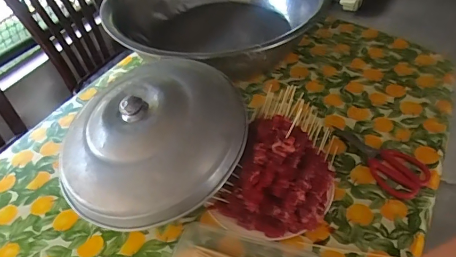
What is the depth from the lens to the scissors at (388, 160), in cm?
81.2
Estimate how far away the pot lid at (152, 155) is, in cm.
72.0
